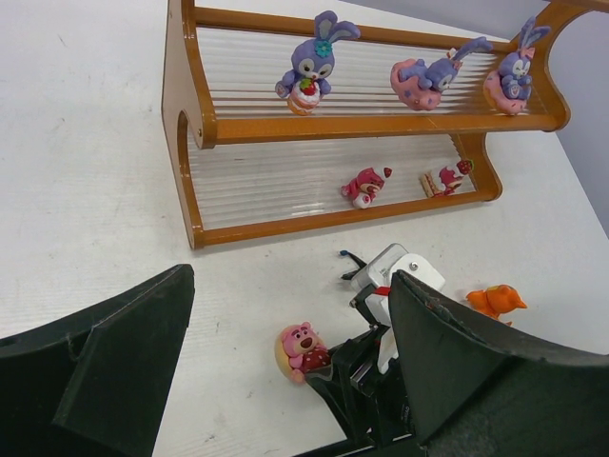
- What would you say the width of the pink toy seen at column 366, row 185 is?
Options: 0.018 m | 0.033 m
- 0.033 m
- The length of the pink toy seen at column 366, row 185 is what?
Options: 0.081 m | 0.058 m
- 0.058 m
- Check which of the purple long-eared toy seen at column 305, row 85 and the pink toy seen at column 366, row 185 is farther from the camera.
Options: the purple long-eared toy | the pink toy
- the pink toy
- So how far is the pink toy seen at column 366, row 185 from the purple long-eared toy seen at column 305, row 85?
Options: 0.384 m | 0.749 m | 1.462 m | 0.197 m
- 0.197 m
